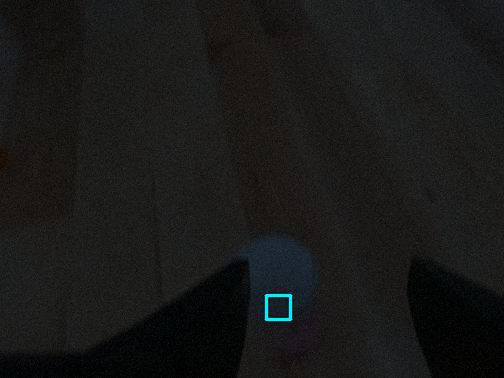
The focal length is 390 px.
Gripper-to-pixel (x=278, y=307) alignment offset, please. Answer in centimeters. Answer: 1.5 left, 0.8 down
